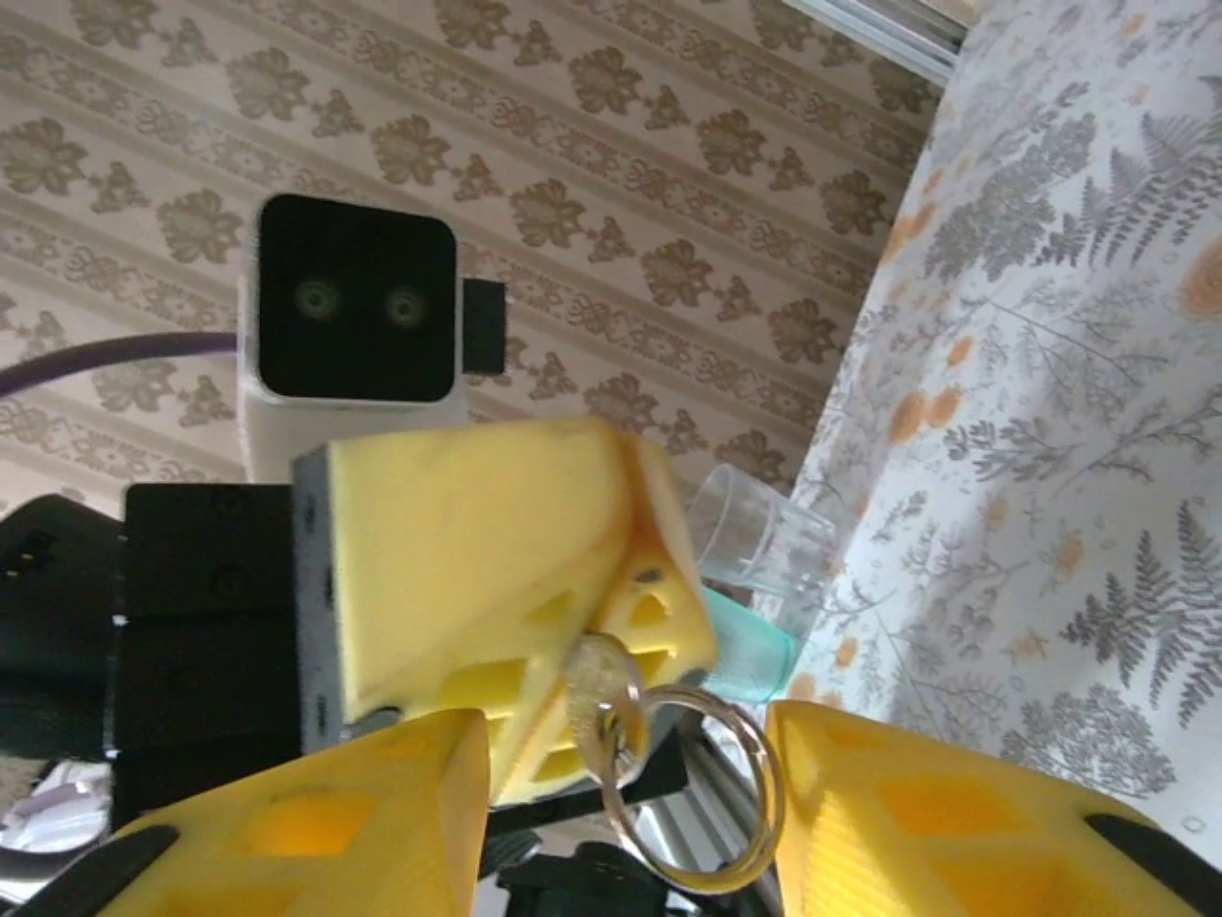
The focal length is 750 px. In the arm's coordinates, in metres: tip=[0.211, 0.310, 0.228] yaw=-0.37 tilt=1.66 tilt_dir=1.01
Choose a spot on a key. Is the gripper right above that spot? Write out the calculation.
Key: pixel (594, 673)
Going straight down, the gripper lands at: (626, 742)
Error right in the picture ≈ 0.008 m, after correcting for the viewing angle (in raw pixels, the point is left of the landing spot)
Error up in the picture ≈ -0.002 m
Picture right, in the arm's axes = (cos(yaw), sin(yaw)) = (cos(-0.37), sin(-0.37)) = (0.932, -0.362)
Picture up, in the arm's axes = (-sin(yaw), cos(yaw)) = (0.362, 0.932)
Move = error right · picture right + error up · picture up = 0.008 · (0.932, -0.362) + (-0.002) · (0.362, 0.932) = (0.007, -0.005) m
New position = tip + move = (0.211, 0.310) + (0.007, -0.005) = (0.218, 0.305) m
Distance to move = √(0.007² + (-0.005)²) = 0.009 m
Lined up (within 0.02 m)? 0.009 < 0.02, so yes
